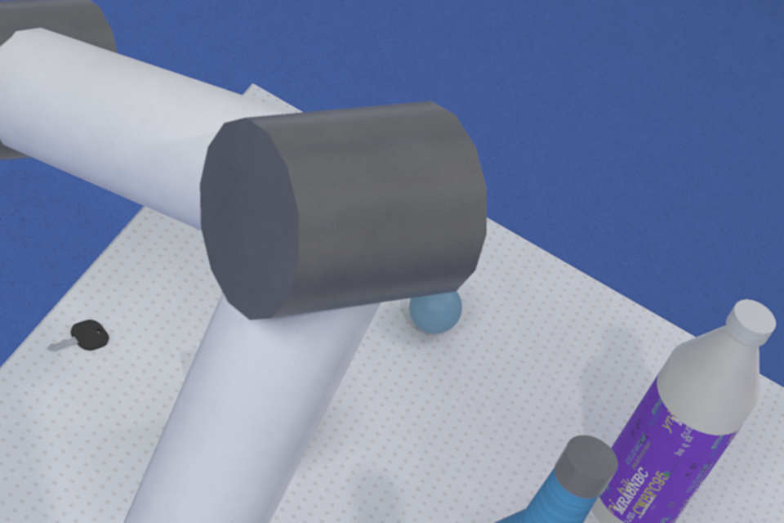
distance camera to the key seen at 84,337: 153 cm
measured depth of the ball seen at 436,311: 163 cm
estimated depth of the bottle seen at 687,420: 149 cm
depth margin the surface at 50,87 over the surface at 230,288: 15 cm
